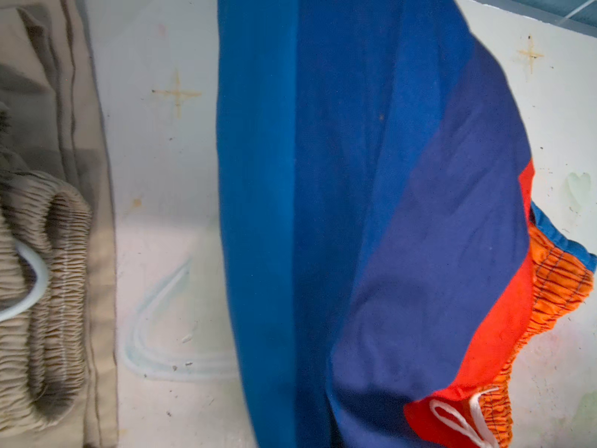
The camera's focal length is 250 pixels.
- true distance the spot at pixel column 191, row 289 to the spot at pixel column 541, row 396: 0.358 meters
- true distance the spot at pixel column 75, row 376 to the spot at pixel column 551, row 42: 0.486 meters
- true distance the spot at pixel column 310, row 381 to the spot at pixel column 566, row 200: 0.320 meters
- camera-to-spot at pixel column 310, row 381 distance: 0.157 meters
